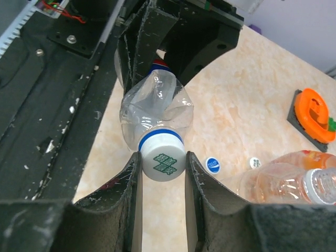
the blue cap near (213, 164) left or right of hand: right
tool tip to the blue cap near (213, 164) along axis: 11.4 cm
